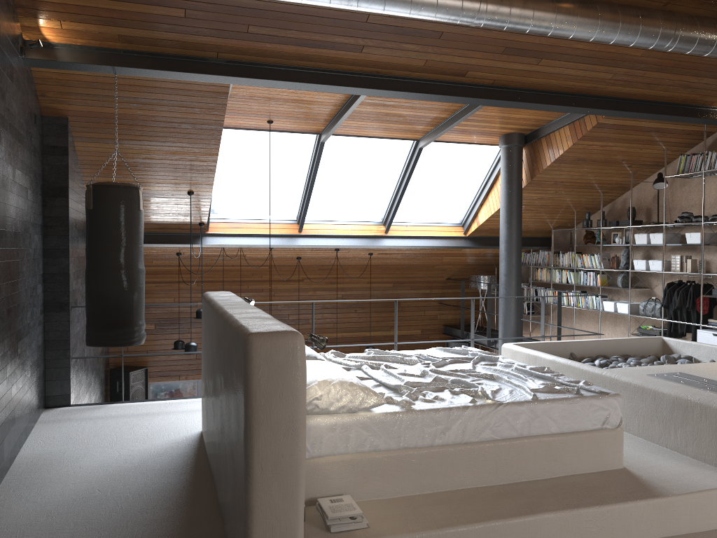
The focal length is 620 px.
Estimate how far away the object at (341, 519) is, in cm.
284.7
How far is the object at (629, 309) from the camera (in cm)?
828.5
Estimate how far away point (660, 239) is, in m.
7.659
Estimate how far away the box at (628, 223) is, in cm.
829.7
